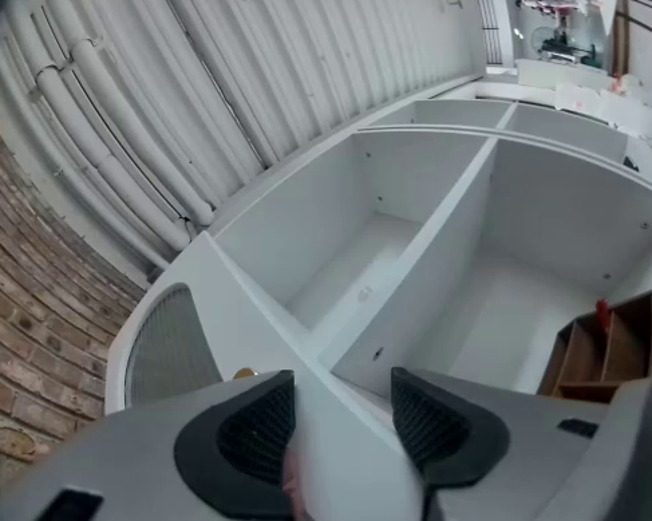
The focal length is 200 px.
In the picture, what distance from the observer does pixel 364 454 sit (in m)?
0.07

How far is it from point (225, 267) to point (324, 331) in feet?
0.92

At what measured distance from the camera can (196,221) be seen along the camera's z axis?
816 mm

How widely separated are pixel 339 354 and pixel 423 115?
70.9 centimetres

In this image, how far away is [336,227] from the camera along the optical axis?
510mm

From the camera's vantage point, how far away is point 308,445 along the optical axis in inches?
3.14

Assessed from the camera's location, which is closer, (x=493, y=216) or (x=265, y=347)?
(x=265, y=347)

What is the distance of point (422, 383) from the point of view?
67 mm

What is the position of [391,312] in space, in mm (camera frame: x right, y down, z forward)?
(50, 40, 145)

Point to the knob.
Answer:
(244, 371)

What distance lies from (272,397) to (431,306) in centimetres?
22.9

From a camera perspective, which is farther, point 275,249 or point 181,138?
point 181,138

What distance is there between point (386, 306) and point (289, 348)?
71 millimetres

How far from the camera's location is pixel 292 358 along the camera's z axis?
0.362 feet

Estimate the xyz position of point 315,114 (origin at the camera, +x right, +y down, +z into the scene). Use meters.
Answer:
(-0.100, -1.094, 1.354)

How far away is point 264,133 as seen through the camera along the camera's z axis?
1201mm

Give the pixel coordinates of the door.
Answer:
(168, 342)

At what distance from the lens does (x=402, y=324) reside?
0.18m

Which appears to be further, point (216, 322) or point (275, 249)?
point (275, 249)
